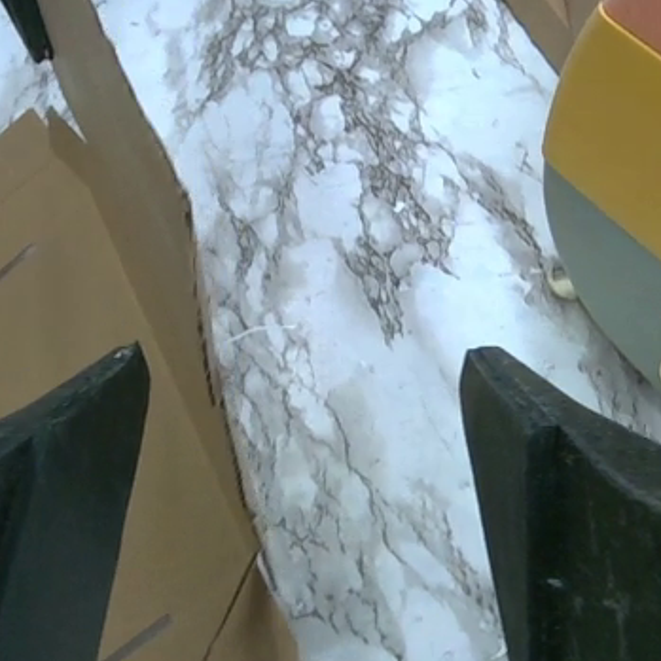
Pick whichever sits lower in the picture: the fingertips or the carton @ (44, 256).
the fingertips
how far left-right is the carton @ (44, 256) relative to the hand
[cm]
left by 13.5 centimeters
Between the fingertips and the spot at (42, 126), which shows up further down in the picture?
the fingertips
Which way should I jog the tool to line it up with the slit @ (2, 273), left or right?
left
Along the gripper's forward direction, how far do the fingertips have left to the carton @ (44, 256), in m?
0.160 meters
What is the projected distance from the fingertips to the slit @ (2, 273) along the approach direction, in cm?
15.8 centimeters
